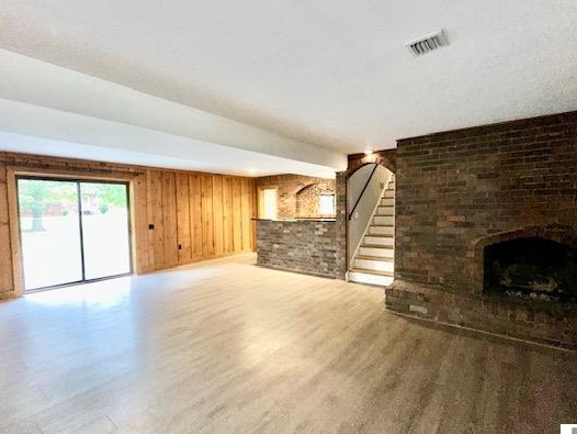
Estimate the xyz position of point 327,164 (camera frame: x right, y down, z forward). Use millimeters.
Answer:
(704, -941, 4907)

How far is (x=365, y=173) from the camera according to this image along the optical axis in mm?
6169

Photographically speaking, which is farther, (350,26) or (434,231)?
(434,231)

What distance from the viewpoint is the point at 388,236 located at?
18.4ft

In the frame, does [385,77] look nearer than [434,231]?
Yes

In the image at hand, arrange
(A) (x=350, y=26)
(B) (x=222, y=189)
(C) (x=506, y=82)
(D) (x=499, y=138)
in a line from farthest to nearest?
(B) (x=222, y=189) → (D) (x=499, y=138) → (C) (x=506, y=82) → (A) (x=350, y=26)

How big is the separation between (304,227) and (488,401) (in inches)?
174

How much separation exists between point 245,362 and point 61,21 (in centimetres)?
276

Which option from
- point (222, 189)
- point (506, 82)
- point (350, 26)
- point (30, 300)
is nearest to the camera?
point (350, 26)

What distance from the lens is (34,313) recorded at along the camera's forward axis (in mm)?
3764

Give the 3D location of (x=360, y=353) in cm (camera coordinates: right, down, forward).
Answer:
(72, 136, 267)

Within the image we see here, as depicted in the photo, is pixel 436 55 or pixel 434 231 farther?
pixel 434 231

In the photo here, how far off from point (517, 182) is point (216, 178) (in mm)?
6883

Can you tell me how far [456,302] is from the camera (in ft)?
10.9

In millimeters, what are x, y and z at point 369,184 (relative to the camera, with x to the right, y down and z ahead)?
(1858, -746, 6254)

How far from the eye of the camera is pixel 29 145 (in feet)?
13.1

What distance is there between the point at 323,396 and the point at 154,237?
583 cm

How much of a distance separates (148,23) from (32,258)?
217 inches

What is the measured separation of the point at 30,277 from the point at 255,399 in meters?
5.25

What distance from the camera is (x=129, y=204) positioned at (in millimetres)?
6205

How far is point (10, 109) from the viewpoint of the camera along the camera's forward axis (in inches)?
98.4

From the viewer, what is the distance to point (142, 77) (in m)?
2.12

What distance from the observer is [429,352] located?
268cm
